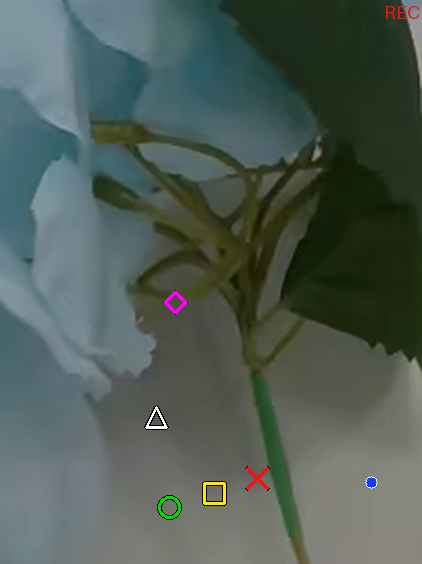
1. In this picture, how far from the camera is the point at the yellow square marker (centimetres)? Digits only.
20.5
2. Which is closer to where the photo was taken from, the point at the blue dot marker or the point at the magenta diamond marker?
point at the magenta diamond marker
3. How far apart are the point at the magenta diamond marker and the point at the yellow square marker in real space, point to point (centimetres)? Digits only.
5.0
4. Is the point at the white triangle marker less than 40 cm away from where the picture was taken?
Yep.
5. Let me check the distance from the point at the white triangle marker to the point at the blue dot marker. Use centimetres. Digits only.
8.0
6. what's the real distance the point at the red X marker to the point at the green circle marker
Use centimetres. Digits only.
2.9
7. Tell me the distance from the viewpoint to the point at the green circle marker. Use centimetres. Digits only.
19.6
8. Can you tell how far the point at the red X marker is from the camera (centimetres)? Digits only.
21.5
